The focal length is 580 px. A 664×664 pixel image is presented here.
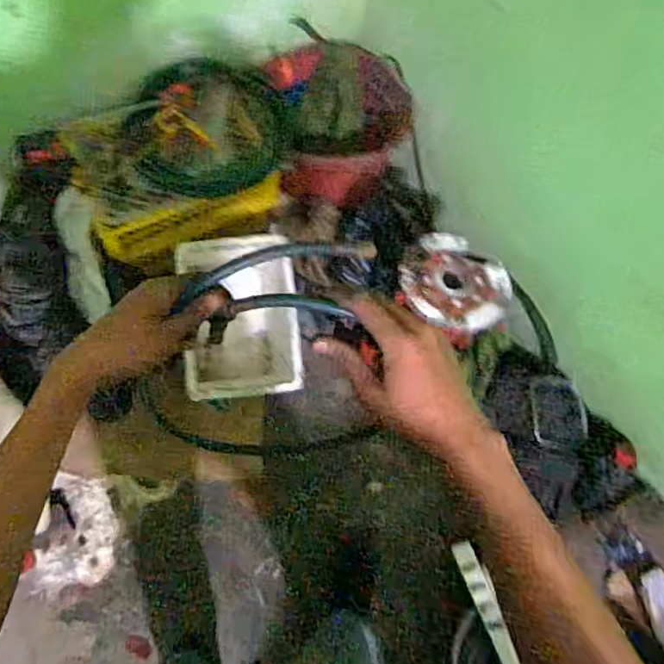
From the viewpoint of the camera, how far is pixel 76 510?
51.03 inches

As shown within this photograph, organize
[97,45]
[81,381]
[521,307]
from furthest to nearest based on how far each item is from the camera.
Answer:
1. [521,307]
2. [81,381]
3. [97,45]

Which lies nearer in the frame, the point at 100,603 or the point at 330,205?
the point at 100,603

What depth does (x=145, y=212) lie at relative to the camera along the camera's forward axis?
4.146 ft

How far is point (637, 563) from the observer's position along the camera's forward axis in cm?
140.5

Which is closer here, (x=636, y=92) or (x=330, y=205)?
(x=636, y=92)

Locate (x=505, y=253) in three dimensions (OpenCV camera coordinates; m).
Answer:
(0.435, -0.212, 1.594)

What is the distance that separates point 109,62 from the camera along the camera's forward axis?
121.7 centimetres

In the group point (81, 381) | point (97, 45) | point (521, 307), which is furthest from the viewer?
point (521, 307)

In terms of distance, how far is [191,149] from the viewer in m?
1.29

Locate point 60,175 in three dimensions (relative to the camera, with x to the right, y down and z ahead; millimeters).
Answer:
(-594, -343, 1176)

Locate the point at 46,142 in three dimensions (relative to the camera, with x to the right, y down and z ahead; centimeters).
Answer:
(-61.1, -40.5, 113.6)

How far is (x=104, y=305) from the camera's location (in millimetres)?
1279

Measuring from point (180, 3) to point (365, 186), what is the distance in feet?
1.97

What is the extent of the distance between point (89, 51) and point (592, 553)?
5.185 feet

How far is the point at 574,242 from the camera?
1431 millimetres

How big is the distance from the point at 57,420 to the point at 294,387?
55.4 centimetres

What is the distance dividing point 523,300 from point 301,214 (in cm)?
57.2

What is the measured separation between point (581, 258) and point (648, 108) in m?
0.34

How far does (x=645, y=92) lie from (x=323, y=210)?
68.3 cm

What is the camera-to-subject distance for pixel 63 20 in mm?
1102

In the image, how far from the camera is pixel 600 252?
4.467 ft
